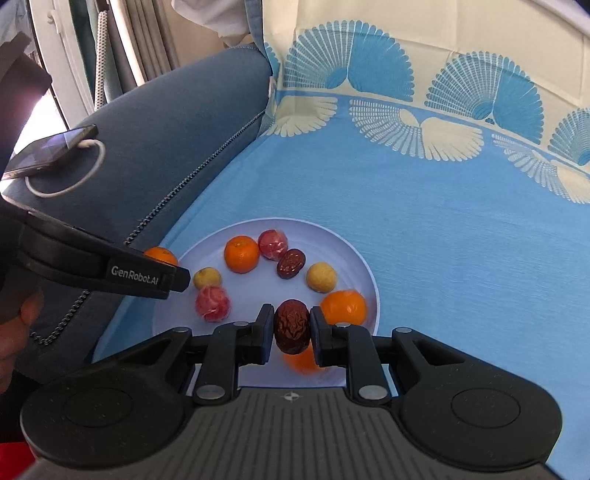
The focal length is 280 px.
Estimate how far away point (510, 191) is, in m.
0.33
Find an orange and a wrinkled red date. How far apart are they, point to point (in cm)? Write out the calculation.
Orange: at (240, 254), depth ≈ 26.9 cm
Wrinkled red date: at (291, 262), depth ≈ 26.4 cm
Offset across the image ≈ 5.1 cm
Depth offset = 26.9 - 26.4 = 0.5 cm
Total distance = √(offset across the image² + depth offset²) = √(5.1² + 0.5²) = 5.1 cm
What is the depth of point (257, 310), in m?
0.25
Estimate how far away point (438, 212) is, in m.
0.32
